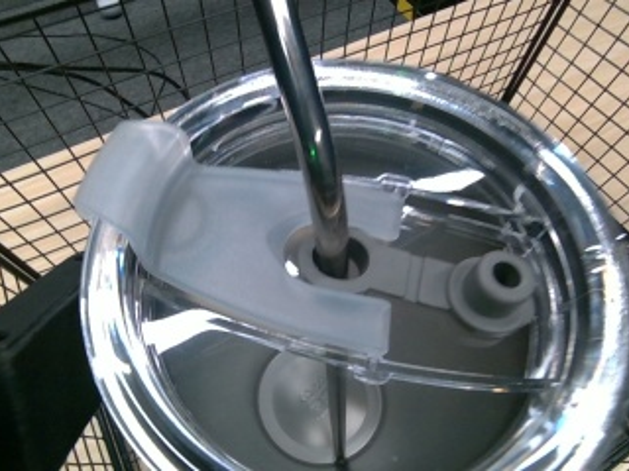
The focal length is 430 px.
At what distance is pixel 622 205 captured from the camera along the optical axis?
293 millimetres

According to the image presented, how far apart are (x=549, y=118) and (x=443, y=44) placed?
0.103 m

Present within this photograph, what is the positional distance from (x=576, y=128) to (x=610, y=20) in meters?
0.164

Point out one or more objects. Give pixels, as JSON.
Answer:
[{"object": "clear lid", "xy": [350, 295]}, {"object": "metal straw", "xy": [307, 128]}]

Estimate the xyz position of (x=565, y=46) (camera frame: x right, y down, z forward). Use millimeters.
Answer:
(224, -170, 383)

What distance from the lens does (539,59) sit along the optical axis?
1.201 ft

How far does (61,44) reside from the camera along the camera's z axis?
51.30 inches

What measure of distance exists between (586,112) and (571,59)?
0.226ft

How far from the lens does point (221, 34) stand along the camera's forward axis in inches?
52.30

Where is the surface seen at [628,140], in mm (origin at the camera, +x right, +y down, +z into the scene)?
(234, -71, 322)

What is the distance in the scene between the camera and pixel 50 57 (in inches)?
50.32

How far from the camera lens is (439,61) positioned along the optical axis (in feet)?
1.173

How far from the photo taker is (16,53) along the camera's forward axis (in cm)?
128.2

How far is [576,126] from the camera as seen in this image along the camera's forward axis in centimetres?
32.8
